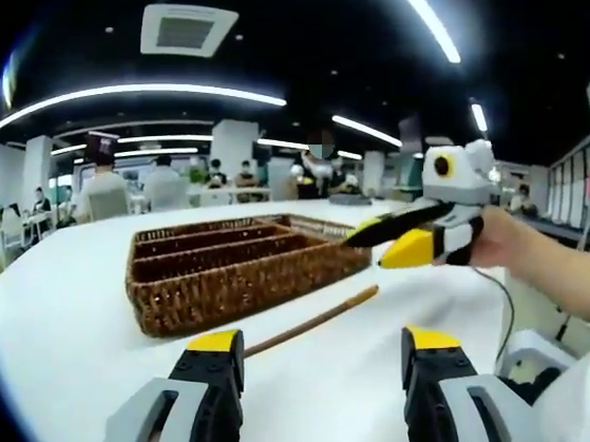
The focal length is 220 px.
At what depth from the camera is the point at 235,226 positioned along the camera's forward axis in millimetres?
445

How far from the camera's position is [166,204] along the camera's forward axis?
1.968m

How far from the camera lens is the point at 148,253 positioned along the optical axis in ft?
0.903

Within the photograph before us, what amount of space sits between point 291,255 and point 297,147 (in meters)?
4.565

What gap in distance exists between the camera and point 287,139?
14.420 ft

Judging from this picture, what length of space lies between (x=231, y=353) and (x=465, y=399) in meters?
0.086

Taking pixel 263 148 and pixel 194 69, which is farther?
pixel 263 148

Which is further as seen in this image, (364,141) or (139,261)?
(364,141)

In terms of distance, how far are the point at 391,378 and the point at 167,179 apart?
2.319m

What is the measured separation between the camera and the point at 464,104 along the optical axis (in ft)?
8.151

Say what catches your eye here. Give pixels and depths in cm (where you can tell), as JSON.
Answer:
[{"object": "basket", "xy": [241, 273], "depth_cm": 20.0}, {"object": "stick", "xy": [315, 321], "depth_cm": 19.3}, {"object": "white table", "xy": [68, 314]}]

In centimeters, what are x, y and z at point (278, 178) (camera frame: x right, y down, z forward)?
(-14.5, -36.0, 189.0)

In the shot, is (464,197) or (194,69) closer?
(464,197)

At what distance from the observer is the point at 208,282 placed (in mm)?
180

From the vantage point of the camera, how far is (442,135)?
338.8cm

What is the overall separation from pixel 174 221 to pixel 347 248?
0.632 m

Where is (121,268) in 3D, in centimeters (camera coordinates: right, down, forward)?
(-29.0, 7.1, 28.3)

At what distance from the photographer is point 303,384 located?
0.119 meters
